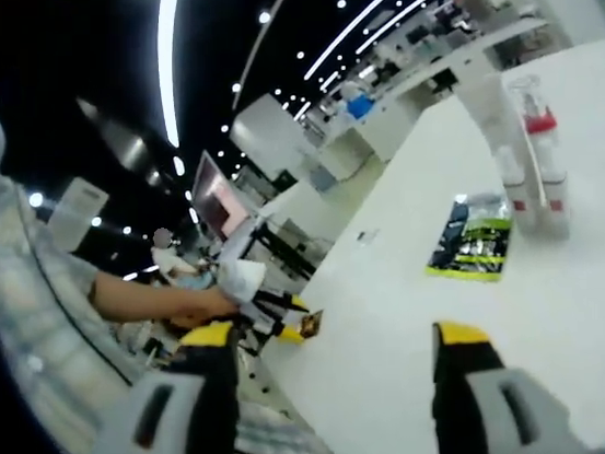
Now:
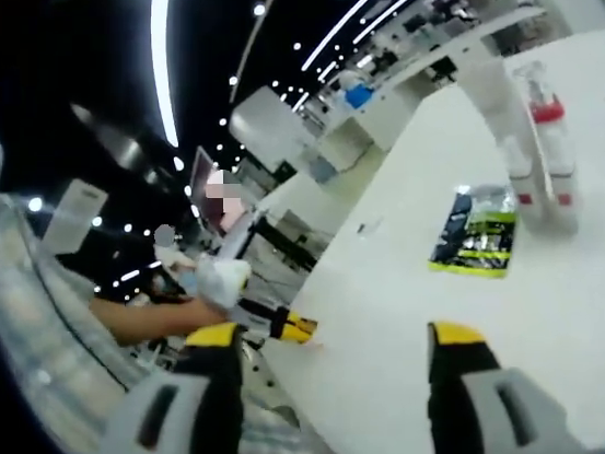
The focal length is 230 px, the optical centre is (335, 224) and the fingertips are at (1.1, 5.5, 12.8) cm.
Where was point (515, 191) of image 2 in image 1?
[510, 199]
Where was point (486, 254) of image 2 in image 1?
[481, 259]
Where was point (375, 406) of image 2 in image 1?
[374, 406]
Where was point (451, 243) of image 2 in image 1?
[448, 249]
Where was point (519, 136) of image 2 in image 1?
[513, 146]
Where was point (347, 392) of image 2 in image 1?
[346, 393]
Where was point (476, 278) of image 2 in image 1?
[472, 282]
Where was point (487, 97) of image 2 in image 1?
[484, 109]
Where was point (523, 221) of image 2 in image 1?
[517, 227]
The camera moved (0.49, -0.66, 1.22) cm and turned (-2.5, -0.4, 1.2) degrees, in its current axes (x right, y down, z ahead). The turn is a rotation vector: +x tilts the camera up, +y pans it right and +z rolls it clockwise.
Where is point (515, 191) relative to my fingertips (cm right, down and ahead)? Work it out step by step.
Match in image 1: (510, 199)
Lens distortion: too large to triangulate
Depth ≈ 17.9 cm
Right of the camera ≈ 18.4 cm
Down from the camera ≈ -3.3 cm
Offset = (right, down, depth) − fingertips = (18.4, -3.3, 17.9) − (1.1, 5.5, 12.8) = (17.3, -8.8, 5.1) cm
Is that point where the fingertips would close? no
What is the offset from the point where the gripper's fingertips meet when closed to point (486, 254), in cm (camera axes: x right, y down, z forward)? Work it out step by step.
Match in image 1: (481, 259)
Lens distortion: too large to triangulate
Depth ≈ 23.2 cm
Right of the camera ≈ 18.2 cm
Down from the camera ≈ 3.6 cm
Offset = (right, down, depth) − fingertips = (18.2, 3.6, 23.2) − (1.1, 5.5, 12.8) = (17.1, -1.9, 10.4) cm
Is that point where the fingertips would close? no
